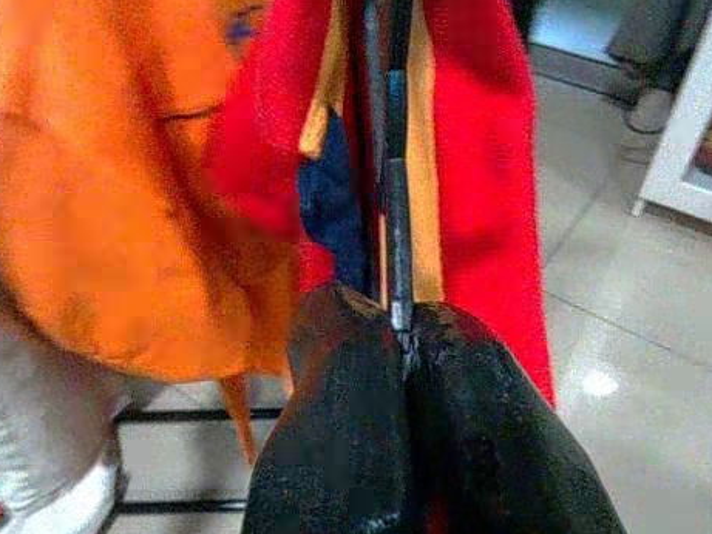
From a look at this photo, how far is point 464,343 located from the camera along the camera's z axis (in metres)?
0.075

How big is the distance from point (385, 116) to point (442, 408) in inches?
2.27

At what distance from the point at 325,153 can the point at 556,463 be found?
84mm

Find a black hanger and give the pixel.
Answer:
(394,127)

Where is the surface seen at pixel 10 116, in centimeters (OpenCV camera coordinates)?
(-17.0, -7.4, 30.2)

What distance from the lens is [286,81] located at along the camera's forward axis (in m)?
0.125

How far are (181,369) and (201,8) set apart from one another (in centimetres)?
23.0

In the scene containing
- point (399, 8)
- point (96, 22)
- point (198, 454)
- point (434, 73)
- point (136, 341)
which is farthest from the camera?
point (198, 454)

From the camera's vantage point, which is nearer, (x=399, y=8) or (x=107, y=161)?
(x=399, y=8)

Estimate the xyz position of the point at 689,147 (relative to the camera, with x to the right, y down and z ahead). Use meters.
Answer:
(0.550, -0.198, 1.026)

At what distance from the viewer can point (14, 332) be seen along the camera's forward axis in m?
0.411

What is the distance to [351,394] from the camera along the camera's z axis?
0.068 meters

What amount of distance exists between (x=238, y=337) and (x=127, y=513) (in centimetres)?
50.1

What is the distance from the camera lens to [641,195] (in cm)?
112.6

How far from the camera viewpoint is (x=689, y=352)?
3.144 feet

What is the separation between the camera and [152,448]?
2.822 feet

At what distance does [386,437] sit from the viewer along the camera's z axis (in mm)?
64

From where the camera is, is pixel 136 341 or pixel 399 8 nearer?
pixel 399 8
